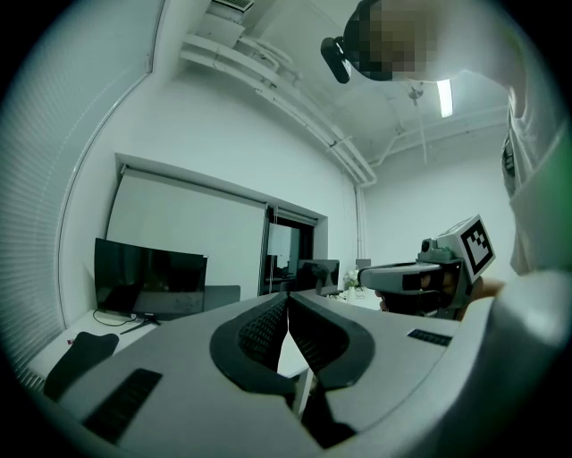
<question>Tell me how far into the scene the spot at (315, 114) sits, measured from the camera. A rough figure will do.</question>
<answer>1.3 metres</answer>
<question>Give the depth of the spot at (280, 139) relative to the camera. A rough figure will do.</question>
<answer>1.5 metres</answer>
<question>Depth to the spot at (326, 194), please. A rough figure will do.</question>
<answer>2.0 metres</answer>
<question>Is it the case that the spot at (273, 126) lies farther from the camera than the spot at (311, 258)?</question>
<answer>no</answer>
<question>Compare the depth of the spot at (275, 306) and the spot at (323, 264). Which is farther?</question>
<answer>the spot at (323, 264)</answer>
